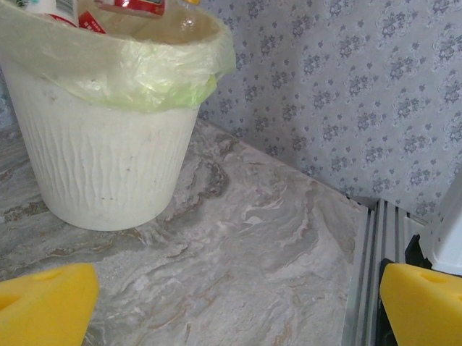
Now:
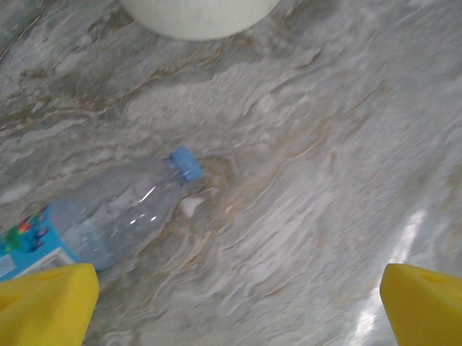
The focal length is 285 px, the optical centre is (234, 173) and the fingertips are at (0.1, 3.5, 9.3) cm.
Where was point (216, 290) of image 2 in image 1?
out of view
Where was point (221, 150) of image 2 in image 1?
[95, 322]
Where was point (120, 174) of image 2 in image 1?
out of view
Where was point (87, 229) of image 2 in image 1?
out of view
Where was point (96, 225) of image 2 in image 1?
out of view
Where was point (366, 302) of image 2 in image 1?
out of view
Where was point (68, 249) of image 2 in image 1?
out of view
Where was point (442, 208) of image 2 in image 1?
out of view
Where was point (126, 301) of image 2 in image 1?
out of view
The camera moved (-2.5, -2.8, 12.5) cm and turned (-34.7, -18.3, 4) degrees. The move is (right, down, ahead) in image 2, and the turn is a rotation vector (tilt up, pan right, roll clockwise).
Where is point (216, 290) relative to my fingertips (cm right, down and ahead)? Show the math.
Same point in image 1: out of view, so can't triangulate
Depth by eye: about 25.8 cm
Right of the camera = (x - centre x) * depth / focal length = (216 - 234) * 25.8 / 285 = -1.6 cm
Down from the camera = (y - centre y) * depth / focal length = (290 - 173) * 25.8 / 285 = 10.6 cm
Offset = (right, down, depth) - fingertips = (-1.6, 10.6, 25.8) - (0.1, 3.5, 9.3) = (-1.7, 7.1, 16.5) cm
Would the fingertips close on that exact spot? no
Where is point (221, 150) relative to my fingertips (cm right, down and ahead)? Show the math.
Same point in image 1: (95, 322)
Lens distortion: small, but the point shifts too little to triangulate reliably
Depth by eye: about 29.2 cm
Right of the camera = (x - centre x) * depth / focal length = (221 - 234) * 29.2 / 285 = -1.3 cm
Down from the camera = (y - centre y) * depth / focal length = (150 - 173) * 29.2 / 285 = -2.4 cm
Offset = (right, down, depth) - fingertips = (-1.3, -2.4, 29.2) - (0.1, 3.5, 9.3) = (-1.4, -5.9, 19.9) cm
Would the fingertips close on that exact spot? no
